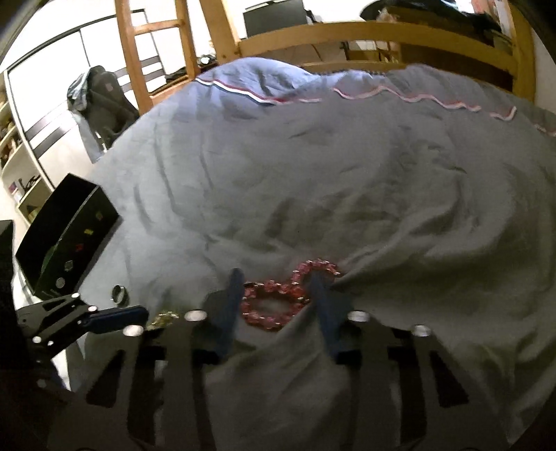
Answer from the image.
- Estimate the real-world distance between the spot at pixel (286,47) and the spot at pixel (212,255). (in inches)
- 27.6 in
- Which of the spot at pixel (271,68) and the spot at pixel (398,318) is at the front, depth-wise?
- The spot at pixel (398,318)
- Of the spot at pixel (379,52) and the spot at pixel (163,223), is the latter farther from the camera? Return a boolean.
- False
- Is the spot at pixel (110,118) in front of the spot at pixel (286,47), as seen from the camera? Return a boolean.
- False
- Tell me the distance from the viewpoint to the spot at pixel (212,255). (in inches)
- 6.4 in
